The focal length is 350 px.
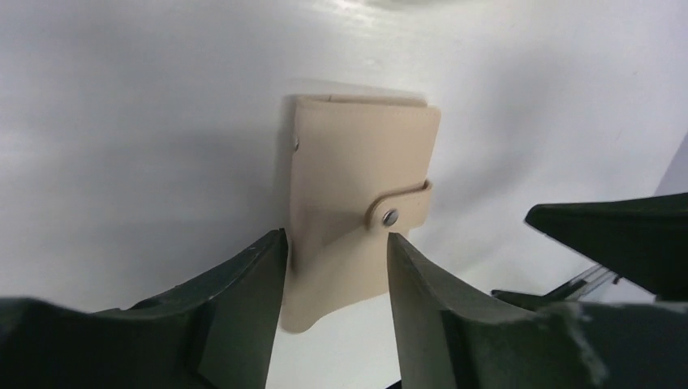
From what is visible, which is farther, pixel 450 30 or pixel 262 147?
pixel 450 30

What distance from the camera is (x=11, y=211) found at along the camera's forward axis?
0.322 feet

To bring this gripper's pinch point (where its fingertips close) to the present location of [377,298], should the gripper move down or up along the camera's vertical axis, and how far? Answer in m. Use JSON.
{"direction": "down", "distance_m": 0.047}

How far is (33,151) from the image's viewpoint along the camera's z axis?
0.096m

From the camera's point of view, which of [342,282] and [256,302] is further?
[342,282]

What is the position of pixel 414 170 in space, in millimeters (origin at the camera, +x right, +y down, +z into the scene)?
(32, -14, 173)

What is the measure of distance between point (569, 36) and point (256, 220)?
23.5cm

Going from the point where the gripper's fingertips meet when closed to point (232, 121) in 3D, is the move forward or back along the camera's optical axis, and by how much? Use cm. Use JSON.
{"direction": "back", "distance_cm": 2.5}

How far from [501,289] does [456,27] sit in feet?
0.884

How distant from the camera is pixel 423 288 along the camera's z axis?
0.282 feet

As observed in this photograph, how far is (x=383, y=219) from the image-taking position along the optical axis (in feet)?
0.554

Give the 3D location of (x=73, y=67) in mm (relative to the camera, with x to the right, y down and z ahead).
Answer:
(-74, -35, 93)

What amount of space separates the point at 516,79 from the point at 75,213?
0.757 ft

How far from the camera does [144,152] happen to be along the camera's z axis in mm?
112

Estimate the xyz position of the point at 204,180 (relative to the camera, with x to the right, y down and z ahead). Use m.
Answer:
(-0.053, -0.007, 0.127)

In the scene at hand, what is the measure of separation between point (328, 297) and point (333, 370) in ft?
0.278

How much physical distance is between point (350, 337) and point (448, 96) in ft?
0.515

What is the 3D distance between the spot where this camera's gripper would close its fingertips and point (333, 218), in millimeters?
9

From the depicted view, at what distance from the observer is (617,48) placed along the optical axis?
28.1cm

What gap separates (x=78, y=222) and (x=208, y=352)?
0.242ft

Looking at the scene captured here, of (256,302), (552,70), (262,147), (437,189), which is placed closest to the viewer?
(256,302)

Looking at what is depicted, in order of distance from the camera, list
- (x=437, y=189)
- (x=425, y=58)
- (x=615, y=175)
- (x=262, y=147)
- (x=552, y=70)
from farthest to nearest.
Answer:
(x=615, y=175) → (x=552, y=70) → (x=437, y=189) → (x=425, y=58) → (x=262, y=147)

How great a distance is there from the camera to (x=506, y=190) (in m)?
0.269

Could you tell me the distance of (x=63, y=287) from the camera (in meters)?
0.114

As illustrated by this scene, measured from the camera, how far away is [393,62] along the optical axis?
0.156 meters

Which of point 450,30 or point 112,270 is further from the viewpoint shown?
point 450,30

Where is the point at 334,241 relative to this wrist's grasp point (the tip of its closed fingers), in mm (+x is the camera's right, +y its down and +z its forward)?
(-2, 2, 8)
